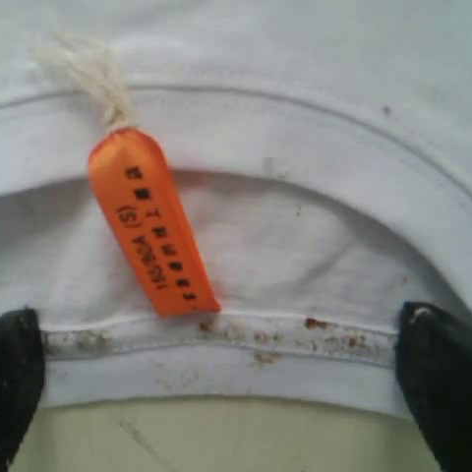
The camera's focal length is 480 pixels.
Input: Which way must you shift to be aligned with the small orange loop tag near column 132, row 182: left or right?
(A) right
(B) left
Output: B
